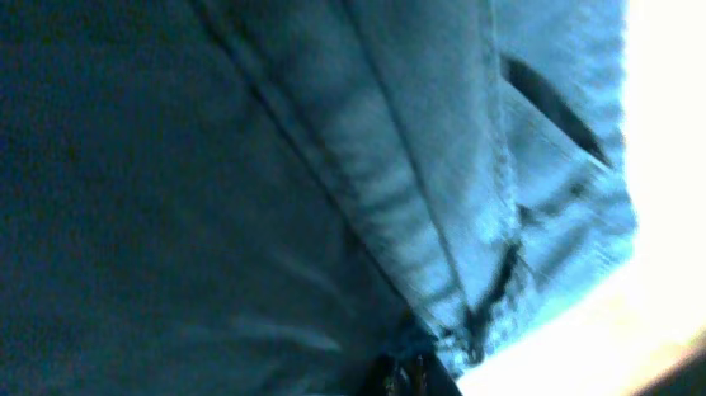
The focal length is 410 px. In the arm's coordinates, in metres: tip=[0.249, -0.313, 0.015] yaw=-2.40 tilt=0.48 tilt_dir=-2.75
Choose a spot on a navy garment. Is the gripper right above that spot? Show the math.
Navy garment: pixel (314, 189)
Where the gripper would land: (369, 310)
Gap right in the image ~ -0.009 m
Gap up in the image ~ 0.036 m
Image right, in the arm's axes = (cos(yaw), sin(yaw)) = (cos(-2.40), sin(-2.40)) = (-0.737, -0.675)
Image up, in the arm's axes = (-sin(yaw), cos(yaw)) = (0.675, -0.737)
Move = gap right * image right + gap up * image up = -0.009 * (-0.737, -0.675) + 0.036 * (0.675, -0.737) = (0.031, -0.020) m
New position = tip + move = (0.249, -0.313) + (0.031, -0.020) = (0.280, -0.333) m
Distance to move = sqrt(0.031**2 + (-0.020)**2) = 0.037 m
Lined up (within 0.02 m)? 0.037 >= 0.02, so no
